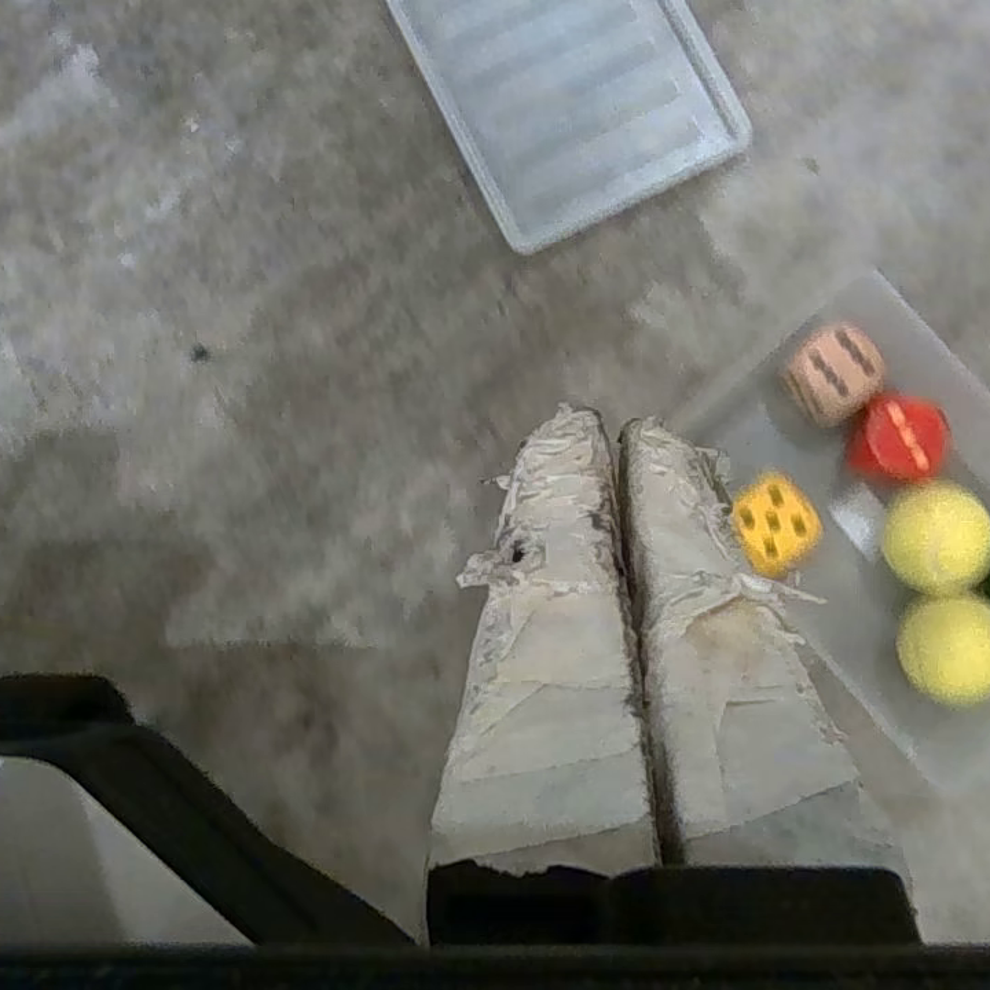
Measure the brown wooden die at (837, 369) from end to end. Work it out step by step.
Physical size ≈ 5.5 cm
Edge pixels: (798, 402), (871, 342)
Size in the image = √((871 - 798)² + (402 - 342)²) = 94 px
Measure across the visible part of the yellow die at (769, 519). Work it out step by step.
Physical size ≈ 5.3 cm
Edge pixels: (744, 489), (801, 558)
Size in the image = √((801 - 744)² + (558 - 489)²) = 89 px
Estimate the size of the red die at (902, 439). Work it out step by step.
Physical size ≈ 5.5 cm
Edge pixels: (858, 428), (947, 450)
Size in the image = √((947 - 858)² + (450 - 428)²) = 92 px
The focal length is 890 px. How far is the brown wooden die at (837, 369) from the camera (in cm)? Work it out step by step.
Distance from the camera = focal length · physical size / size in the image = 890 · 5.5 / 94 = 52.1 cm
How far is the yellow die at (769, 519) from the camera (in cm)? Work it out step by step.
Distance from the camera = focal length · physical size / size in the image = 890 · 5.3 / 89 = 53.0 cm
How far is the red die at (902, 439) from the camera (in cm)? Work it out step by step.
Distance from the camera = focal length · physical size / size in the image = 890 · 5.5 / 92 = 53.2 cm
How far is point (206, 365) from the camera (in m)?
0.609
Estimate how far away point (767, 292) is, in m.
0.591
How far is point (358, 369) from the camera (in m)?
0.602
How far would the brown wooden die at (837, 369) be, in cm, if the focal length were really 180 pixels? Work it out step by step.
Distance from the camera = focal length · physical size / size in the image = 180 · 5.5 / 94 = 10.5 cm
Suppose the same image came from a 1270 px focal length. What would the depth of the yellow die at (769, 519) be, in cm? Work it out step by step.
Distance from the camera = focal length · physical size / size in the image = 1270 · 5.3 / 89 = 75.6 cm
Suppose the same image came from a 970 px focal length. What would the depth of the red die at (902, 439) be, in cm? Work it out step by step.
Distance from the camera = focal length · physical size / size in the image = 970 · 5.5 / 92 = 58.0 cm
